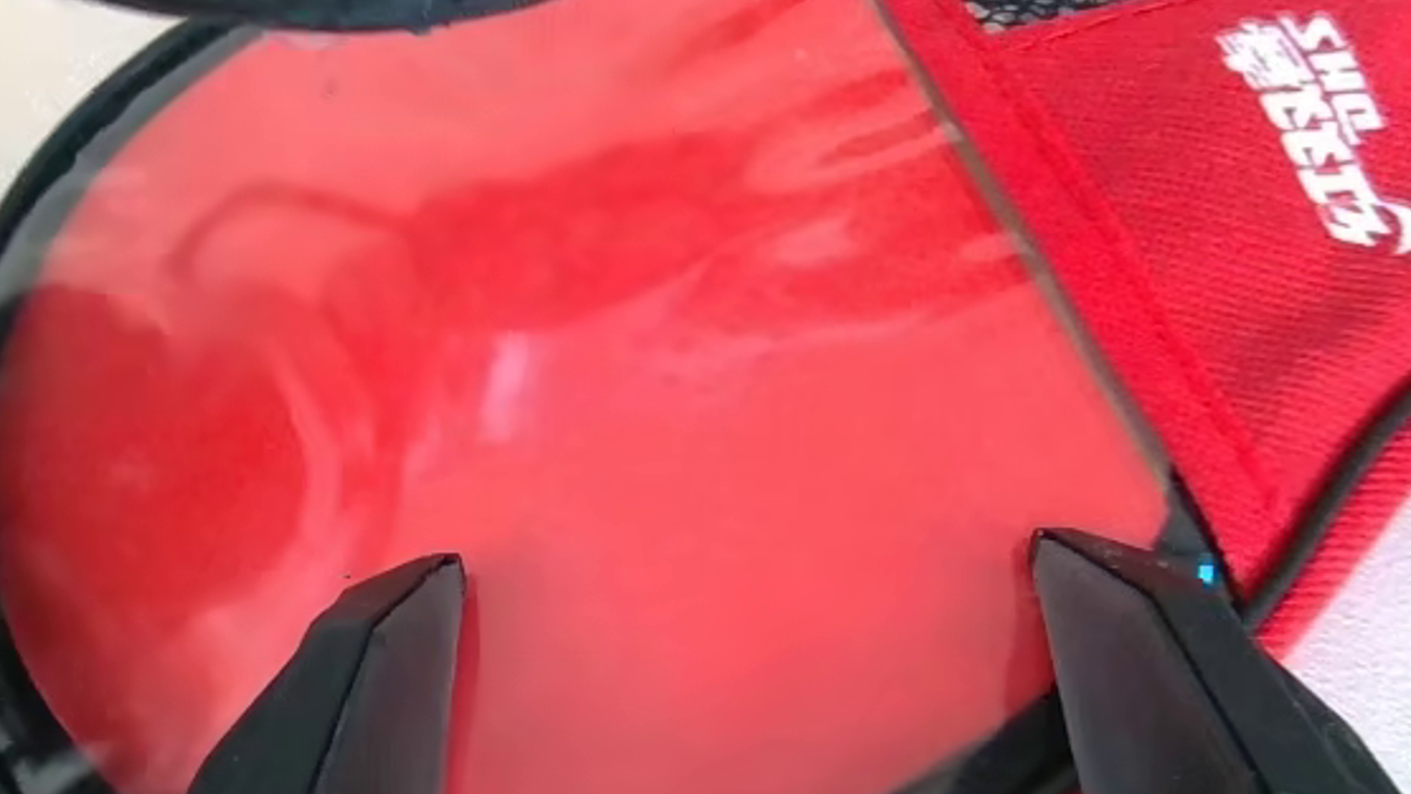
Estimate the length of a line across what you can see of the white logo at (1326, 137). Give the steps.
Actual size: about 1.5 cm
Edge pixels: (1290, 160), (1377, 107)
Apparent size = sqrt((1377 - 1290)^2 + (160 - 107)^2) = 102 px
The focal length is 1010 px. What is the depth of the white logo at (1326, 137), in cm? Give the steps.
Distance = focal length * actual size / apparent size = 1010 * 1.5 / 102 = 14.9 cm
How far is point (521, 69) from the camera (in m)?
0.17
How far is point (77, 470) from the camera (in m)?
0.15
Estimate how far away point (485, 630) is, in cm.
13.5
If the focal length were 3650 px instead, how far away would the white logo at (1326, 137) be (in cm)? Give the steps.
Distance = focal length * actual size / apparent size = 3650 * 1.5 / 102 = 53.7 cm
